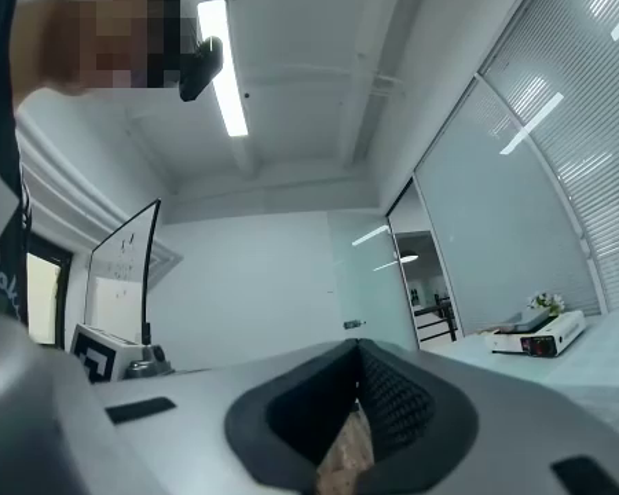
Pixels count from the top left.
Of the stove @ (541, 334) and point (197, 132), which sits deeper in the scene? Tell me briefly.
The more distant is point (197, 132).
Work out how much farther point (190, 198) lies from the camera than point (358, 134) does. In inches, please. Roughly is fine. Tell me briefly.
24 inches.
At what distance from the camera does point (491, 191) appear, in inches? Roughly is fine. Tell me briefly.
Around 38 inches.
Estimate the camera's range to point (471, 310). In inches, please. Roughly is fine. Tell me briefly.
That's 50 inches.
Let me know the depth of point (494, 106). In inches, please. Roughly is fine. Tell me briefly.
About 31 inches.
distance from camera to point (479, 105), in inches? Roughly is fine. Tell me briefly.
Close to 35 inches.
how far away is the stove @ (541, 334) from point (479, 105)
In inches, please. Roughly is fine. Tell me briefly.
56 inches or so.
